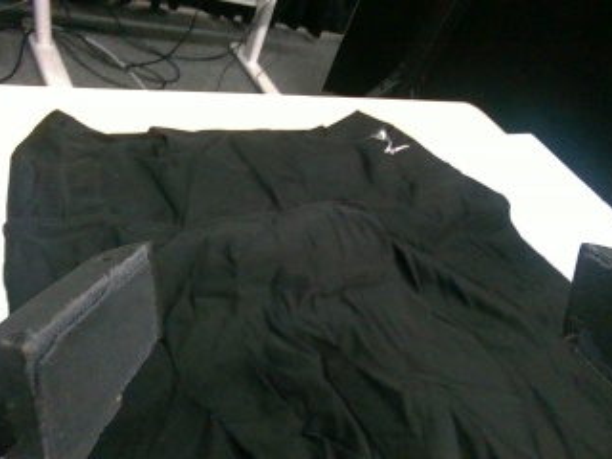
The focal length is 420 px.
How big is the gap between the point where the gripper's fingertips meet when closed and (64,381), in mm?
74

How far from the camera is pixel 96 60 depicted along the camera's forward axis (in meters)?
1.447

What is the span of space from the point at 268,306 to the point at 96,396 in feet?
0.507

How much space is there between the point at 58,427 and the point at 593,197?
1.918 feet

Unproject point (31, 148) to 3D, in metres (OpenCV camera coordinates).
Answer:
(-0.150, -0.044, 0.233)

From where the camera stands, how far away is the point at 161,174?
251mm

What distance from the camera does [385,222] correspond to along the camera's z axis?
0.294 metres

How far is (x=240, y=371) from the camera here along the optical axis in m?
0.192

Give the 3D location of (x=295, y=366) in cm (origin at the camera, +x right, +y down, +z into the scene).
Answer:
(-0.5, 6.7, 20.2)

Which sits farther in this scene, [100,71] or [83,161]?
[100,71]

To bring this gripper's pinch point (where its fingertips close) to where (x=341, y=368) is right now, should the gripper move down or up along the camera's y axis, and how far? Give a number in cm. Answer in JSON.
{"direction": "down", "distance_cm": 6.3}

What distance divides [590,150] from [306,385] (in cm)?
106.6

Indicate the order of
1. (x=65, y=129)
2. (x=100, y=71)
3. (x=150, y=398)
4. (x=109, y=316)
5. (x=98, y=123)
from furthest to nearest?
1. (x=100, y=71)
2. (x=98, y=123)
3. (x=65, y=129)
4. (x=150, y=398)
5. (x=109, y=316)

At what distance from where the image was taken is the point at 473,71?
4.383 ft

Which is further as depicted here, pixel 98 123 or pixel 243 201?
pixel 98 123

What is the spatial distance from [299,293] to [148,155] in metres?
0.126

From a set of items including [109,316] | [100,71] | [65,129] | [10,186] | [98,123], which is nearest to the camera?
[109,316]

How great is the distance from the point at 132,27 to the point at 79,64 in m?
0.351

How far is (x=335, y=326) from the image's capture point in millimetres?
225

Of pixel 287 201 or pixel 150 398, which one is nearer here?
pixel 150 398

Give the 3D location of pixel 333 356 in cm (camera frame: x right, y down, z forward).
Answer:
(1.4, 6.5, 21.2)

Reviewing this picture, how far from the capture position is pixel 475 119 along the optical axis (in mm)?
578

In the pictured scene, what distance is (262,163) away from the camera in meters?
0.293

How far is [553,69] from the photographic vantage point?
42.38 inches

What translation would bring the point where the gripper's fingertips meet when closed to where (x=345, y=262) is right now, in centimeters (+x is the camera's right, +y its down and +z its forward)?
(0.9, 1.3, 14.3)

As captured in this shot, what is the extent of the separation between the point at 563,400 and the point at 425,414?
0.363ft

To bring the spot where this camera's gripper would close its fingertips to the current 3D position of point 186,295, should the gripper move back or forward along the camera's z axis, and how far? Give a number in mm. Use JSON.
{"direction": "forward", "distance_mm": 90}
